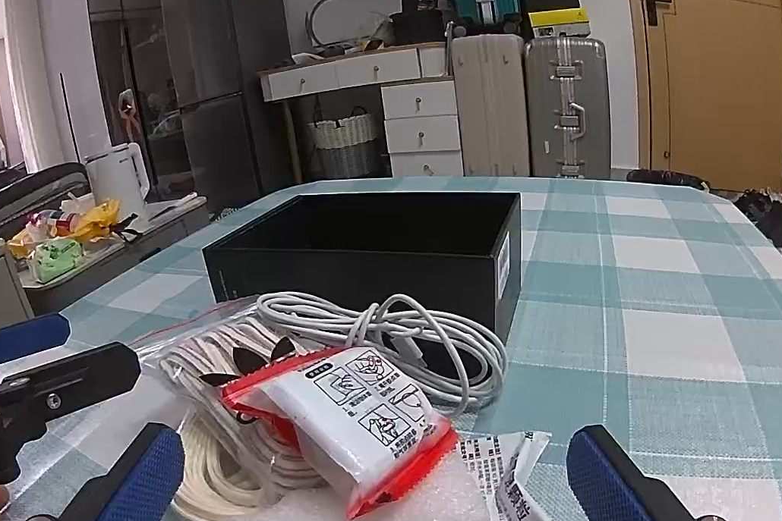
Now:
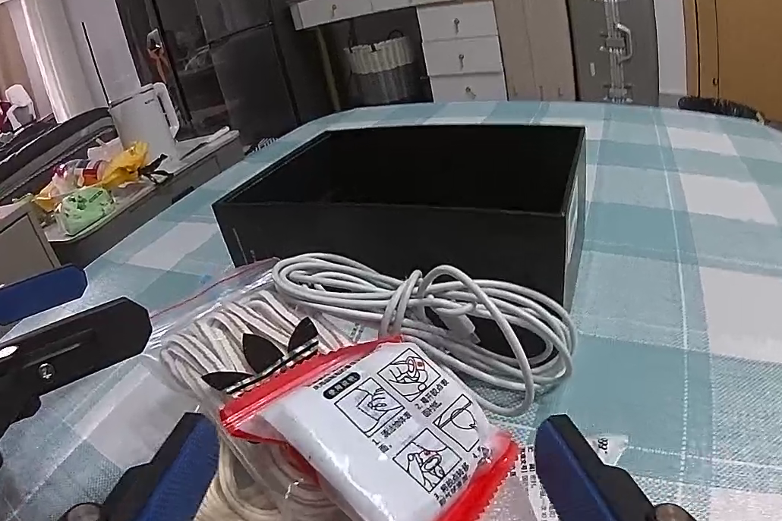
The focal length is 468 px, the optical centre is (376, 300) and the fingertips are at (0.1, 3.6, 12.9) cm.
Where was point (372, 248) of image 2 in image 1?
[338, 288]
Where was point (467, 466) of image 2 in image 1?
[415, 432]
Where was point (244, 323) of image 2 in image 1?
[233, 340]
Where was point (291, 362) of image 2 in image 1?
[274, 364]
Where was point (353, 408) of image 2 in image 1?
[328, 385]
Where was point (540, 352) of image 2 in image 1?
[477, 373]
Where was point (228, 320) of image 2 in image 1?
[219, 337]
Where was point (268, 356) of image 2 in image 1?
[254, 364]
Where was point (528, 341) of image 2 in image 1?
[467, 361]
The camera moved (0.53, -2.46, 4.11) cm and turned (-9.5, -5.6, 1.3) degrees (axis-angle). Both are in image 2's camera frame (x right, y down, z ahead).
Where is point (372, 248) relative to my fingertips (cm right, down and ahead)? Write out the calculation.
In image 1: (338, 288)
Lens distortion: small
Corrected for the turn = (338, 288) rotated by (9.5, 5.6, -1.3) degrees = (382, 210)
Shift in y = 210 − 248 = -38 px
Pixels from centre = 210 − 300 = -90 px
Depth = (focal length × move down − pixels from centre × move ahead) ÷ shift = (468 × (-2.46) − (-90) × 4.11) ÷ (-38) = (-1151.28 − (-369.9)) ÷ (-38) = -781.38 ÷ (-38) = 20.6 cm
Right of the camera = (x − centre x) × depth ÷ focal length = (372 − 376) × 20.6 ÷ 468 = -0.2 cm
Down from the camera = (y − centre y) × depth ÷ focal length = (248 − 300) × 20.6 ÷ 468 = -2.3 cm
Offset = (right, down, depth) − fingertips = (-0.2, -2.3, 20.6) − (0.1, 3.6, 12.9) = (-0.3, -5.9, 7.7) cm
Between the fingers? no
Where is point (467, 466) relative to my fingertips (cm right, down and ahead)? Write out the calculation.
In image 1: (415, 432)
Lens distortion: small
Corrected for the turn = (415, 432) rotated by (9.5, 5.6, -1.3) degrees = (462, 351)
Shift in y = 351 − 466 = -115 px
Pixels from centre = 351 − 300 = 51 px
Depth = (focal length × move down − pixels from centre × move ahead) ÷ shift = (468 × (-2.46) − 51 × 4.11) ÷ (-115) = (-1151.28 − 209.61) ÷ (-115) = -1360.89 ÷ (-115) = 11.8 cm
Right of the camera ≈ 2.4 cm
Down from the camera ≈ 4.5 cm
Offset = (right, down, depth) − fingertips = (2.4, 4.5, 11.8) − (0.1, 3.6, 12.9) = (2.3, 0.9, -1.1) cm
Between the fingers? maybe
